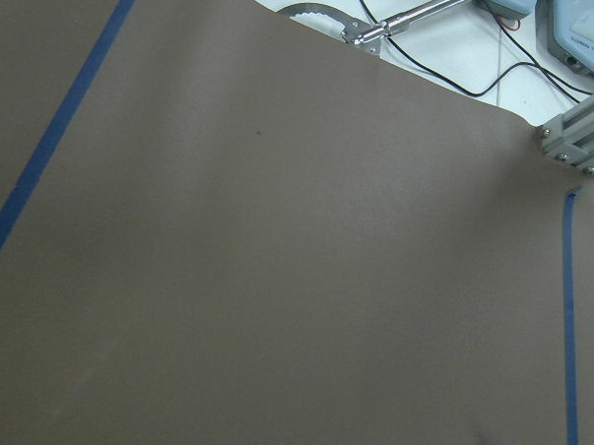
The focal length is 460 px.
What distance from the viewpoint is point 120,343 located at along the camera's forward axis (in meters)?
0.249

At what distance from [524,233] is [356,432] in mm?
213

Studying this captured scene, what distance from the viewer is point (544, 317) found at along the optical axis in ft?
1.142

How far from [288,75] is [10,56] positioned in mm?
187

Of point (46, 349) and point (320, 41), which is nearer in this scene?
point (46, 349)

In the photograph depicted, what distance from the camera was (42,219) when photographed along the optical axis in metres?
0.258

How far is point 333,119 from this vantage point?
1.152 ft

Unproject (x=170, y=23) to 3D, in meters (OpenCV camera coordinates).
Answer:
(-0.092, -0.146, 0.333)

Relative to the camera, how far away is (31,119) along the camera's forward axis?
27.5 cm

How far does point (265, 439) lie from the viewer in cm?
25.5

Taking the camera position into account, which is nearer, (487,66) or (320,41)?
(320,41)

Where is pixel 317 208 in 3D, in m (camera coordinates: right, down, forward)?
(0.014, -0.010, 0.319)

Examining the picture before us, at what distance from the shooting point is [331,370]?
0.281 metres

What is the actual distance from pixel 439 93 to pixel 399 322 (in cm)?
20.8

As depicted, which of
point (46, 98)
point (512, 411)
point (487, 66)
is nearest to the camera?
point (46, 98)

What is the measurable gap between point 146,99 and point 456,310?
259 mm

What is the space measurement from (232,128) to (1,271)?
6.50 inches

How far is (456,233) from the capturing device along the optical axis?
13.80 inches

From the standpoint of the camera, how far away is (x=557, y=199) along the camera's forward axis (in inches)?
15.66

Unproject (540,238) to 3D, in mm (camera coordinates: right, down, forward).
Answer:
(198, 13, 376)

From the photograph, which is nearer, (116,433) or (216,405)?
(116,433)

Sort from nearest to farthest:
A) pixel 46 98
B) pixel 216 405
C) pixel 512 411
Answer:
1. pixel 216 405
2. pixel 46 98
3. pixel 512 411

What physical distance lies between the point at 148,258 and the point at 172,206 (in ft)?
0.120
